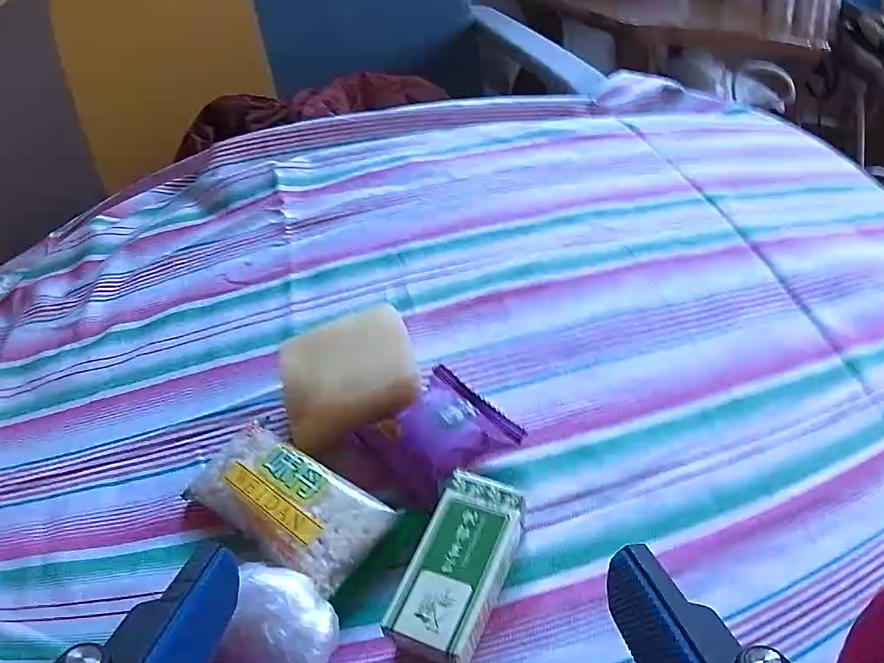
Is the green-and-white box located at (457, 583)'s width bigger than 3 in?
No
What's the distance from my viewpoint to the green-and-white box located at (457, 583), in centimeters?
In this image, the depth of the green-and-white box located at (457, 583) is roughly 18 cm.
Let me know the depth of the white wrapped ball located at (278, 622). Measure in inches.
The distance between the lens and the white wrapped ball located at (278, 622) is 7 in.
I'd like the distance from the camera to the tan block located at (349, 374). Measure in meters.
From the lens, the tan block located at (349, 374) is about 0.25 m away.
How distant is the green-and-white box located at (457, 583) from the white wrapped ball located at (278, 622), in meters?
The white wrapped ball located at (278, 622) and the green-and-white box located at (457, 583) are 0.07 m apart.
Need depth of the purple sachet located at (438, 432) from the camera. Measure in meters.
The purple sachet located at (438, 432) is at a depth of 0.23 m.
